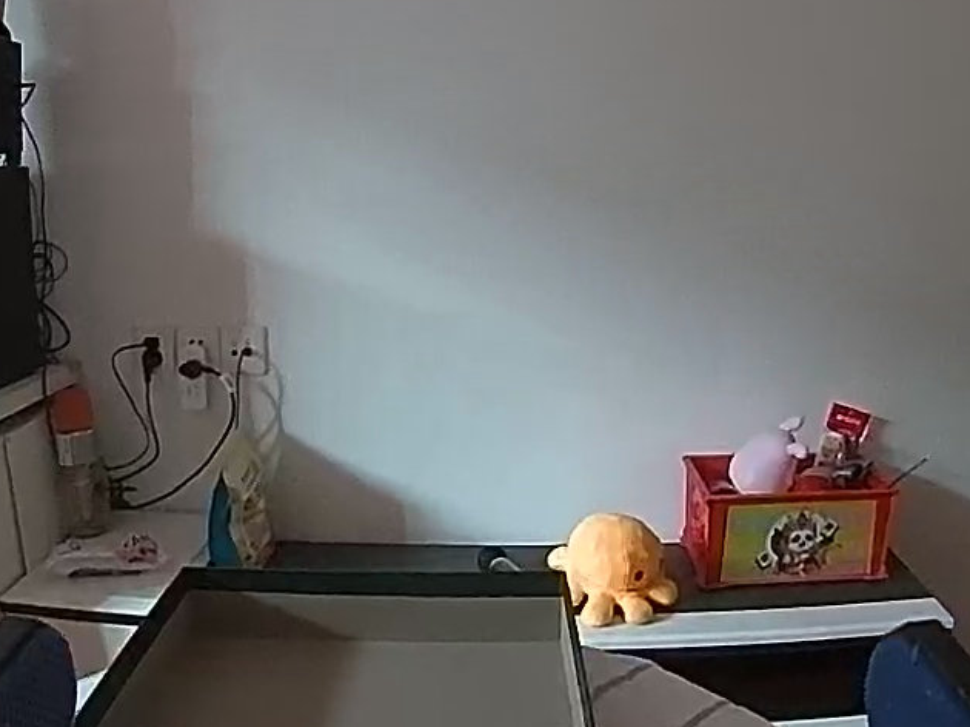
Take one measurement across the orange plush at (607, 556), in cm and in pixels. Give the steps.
Physical size: about 17.3 cm
Endpoints: (589, 517), (639, 623)
Size in pixels = sqrt((639 - 589)^2 + (623 - 517)^2) = 117 px
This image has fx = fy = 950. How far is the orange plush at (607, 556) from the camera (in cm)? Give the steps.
Depth = focal length * physical size / size in pixels = 950 * 17.3 / 117 = 140.5 cm
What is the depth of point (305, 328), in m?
1.592
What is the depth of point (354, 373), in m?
1.599
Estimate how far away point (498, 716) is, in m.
0.552
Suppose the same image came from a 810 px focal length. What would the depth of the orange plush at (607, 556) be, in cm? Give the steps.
Depth = focal length * physical size / size in pixels = 810 * 17.3 / 117 = 119.8 cm
